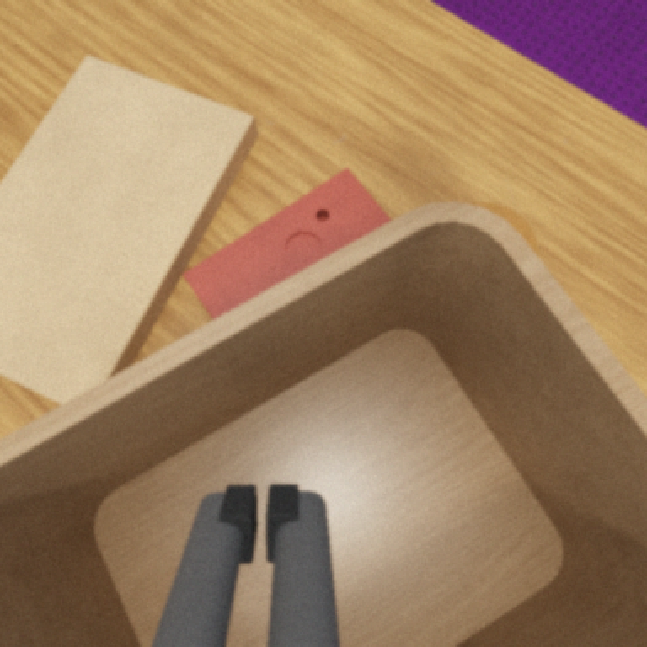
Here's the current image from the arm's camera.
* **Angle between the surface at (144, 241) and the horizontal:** 0°
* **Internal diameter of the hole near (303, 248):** 0.9 inches
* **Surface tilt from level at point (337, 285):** 89°
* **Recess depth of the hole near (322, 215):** 0.4 inches
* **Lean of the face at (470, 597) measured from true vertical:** 90°
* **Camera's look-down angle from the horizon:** 74°
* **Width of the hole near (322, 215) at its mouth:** 0.3 inches
